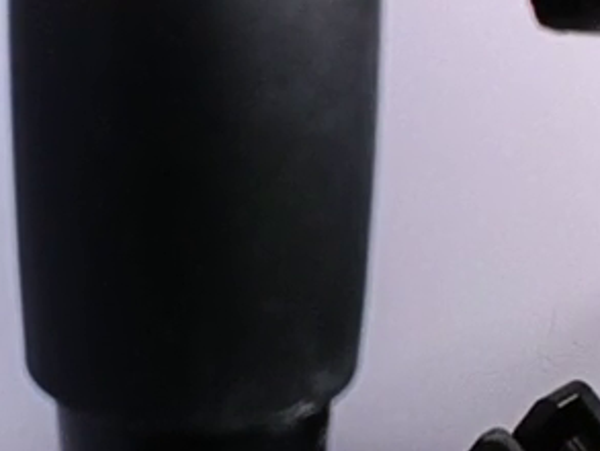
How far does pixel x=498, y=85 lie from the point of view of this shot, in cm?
It's about 56.2 cm away.
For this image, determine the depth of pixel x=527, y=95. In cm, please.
It's 55.7 cm away.
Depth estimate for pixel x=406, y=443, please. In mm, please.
I'd estimate 654 mm.
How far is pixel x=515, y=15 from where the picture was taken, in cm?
That's 54.6 cm.
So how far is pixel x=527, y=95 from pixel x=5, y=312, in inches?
I get 18.6 in.
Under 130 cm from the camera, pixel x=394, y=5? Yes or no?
Yes.
